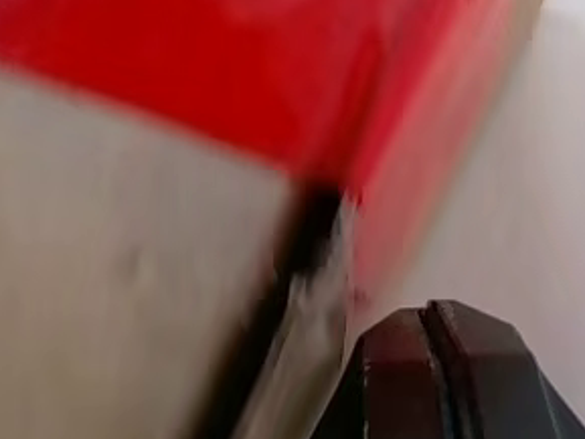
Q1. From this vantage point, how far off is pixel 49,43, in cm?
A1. Around 8.1 cm.

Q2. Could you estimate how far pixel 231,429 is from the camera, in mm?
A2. Around 69 mm.

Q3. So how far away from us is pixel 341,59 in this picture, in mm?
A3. Around 76 mm.

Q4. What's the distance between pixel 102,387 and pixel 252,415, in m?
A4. Around 0.013 m.

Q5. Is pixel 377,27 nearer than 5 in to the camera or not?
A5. Yes.

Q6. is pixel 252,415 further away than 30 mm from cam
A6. Yes.

